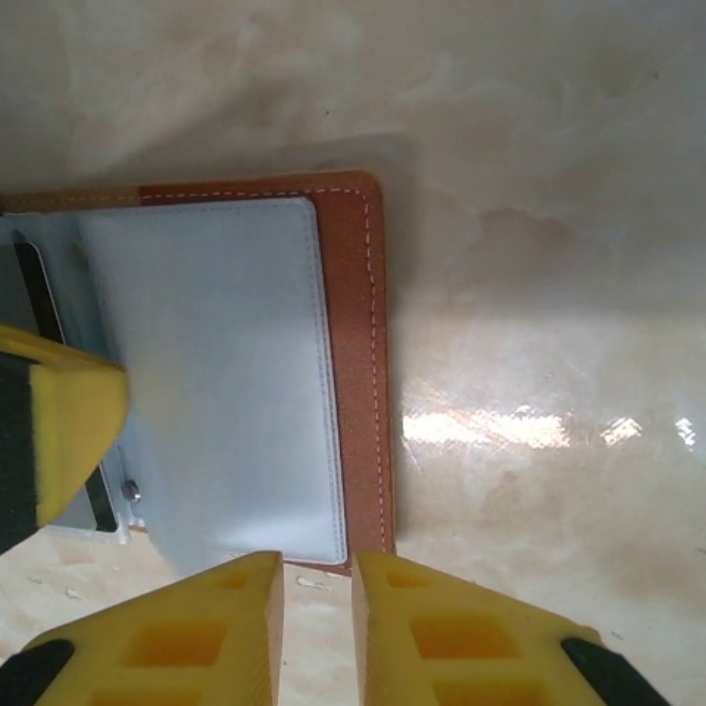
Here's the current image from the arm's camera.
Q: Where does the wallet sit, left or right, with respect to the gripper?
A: left
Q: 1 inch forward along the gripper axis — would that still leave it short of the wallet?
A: yes
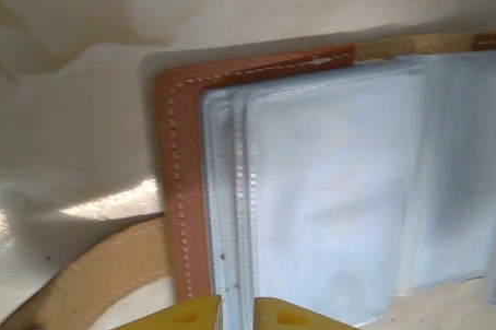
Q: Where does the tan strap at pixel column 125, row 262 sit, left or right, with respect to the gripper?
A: left
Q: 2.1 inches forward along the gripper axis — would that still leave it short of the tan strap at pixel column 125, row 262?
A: no
